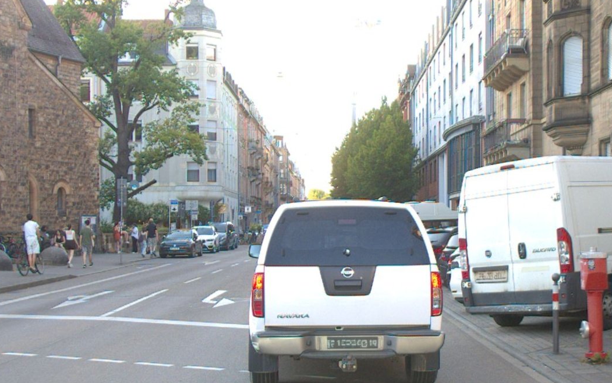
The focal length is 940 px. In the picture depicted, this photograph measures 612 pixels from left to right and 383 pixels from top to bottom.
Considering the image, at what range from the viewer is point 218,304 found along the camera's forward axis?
1904cm

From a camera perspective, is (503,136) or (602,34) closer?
(602,34)

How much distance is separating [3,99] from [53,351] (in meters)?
35.1

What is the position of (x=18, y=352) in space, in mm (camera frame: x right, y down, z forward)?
(-3581, 1920, 11806)

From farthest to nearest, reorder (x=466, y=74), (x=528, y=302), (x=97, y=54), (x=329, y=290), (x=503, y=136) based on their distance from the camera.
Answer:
(x=97, y=54) → (x=466, y=74) → (x=503, y=136) → (x=528, y=302) → (x=329, y=290)

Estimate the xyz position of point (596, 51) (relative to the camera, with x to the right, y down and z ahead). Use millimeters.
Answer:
(9729, -4459, 31372)

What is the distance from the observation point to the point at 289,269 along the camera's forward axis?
8083mm

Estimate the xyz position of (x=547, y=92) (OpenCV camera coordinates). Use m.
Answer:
(8.79, -3.43, 34.11)

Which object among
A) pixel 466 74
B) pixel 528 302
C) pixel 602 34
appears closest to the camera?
pixel 528 302

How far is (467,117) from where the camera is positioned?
186ft

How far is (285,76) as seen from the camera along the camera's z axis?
1999 inches

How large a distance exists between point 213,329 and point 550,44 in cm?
2306

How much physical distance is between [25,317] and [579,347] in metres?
10.1

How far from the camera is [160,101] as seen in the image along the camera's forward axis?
7400 centimetres

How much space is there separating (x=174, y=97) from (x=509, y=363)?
6298cm

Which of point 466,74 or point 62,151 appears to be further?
point 466,74

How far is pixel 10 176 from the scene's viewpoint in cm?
4504

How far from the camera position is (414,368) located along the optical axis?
9.27 m

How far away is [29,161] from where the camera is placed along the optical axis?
152ft

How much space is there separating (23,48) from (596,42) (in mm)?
27635

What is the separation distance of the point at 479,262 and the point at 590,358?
390 cm

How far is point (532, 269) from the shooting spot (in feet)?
44.1

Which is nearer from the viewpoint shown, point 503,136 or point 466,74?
point 503,136
